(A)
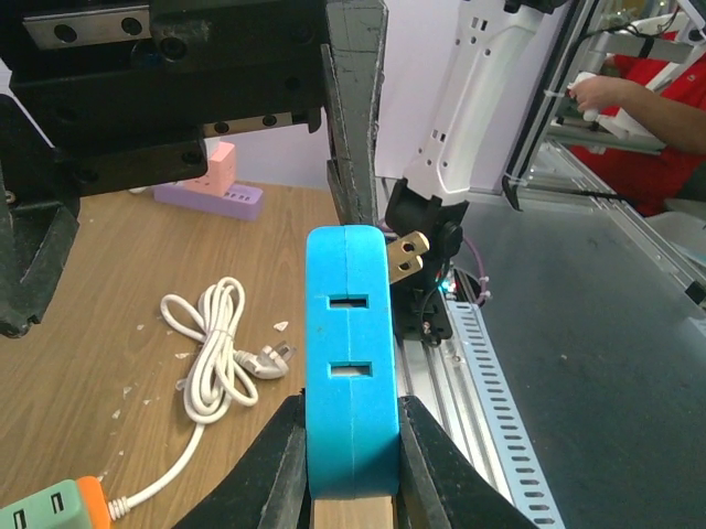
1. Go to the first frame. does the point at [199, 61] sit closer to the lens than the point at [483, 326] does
Yes.
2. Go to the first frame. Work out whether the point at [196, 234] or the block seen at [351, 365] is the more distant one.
The point at [196, 234].
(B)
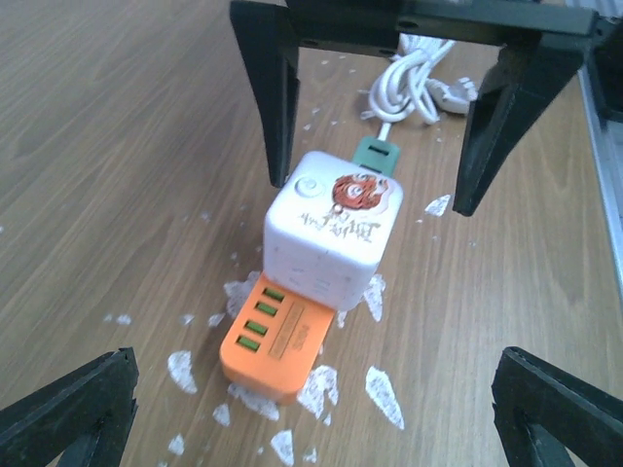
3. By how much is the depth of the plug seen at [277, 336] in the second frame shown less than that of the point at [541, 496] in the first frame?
17.8 cm.
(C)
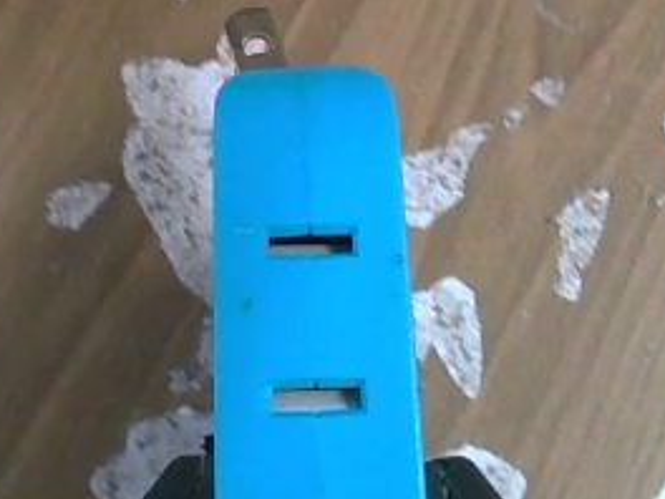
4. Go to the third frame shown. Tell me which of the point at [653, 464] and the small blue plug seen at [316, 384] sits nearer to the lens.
The small blue plug seen at [316, 384].
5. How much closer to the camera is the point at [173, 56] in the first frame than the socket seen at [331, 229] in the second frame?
3.8 cm.
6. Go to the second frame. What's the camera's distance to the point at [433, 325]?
24.9 cm.
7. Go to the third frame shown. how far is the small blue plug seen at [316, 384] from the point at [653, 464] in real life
8.8 cm.
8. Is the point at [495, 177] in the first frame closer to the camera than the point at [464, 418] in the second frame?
No.
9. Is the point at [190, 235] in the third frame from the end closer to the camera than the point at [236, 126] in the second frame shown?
No.
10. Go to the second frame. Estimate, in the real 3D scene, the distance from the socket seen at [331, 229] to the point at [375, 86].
22.2 cm.
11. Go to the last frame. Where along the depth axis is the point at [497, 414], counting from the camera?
15.2 cm.
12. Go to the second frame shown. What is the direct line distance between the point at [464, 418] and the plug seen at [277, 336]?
11.9 cm.
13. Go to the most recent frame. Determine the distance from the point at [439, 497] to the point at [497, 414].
6.6 cm.
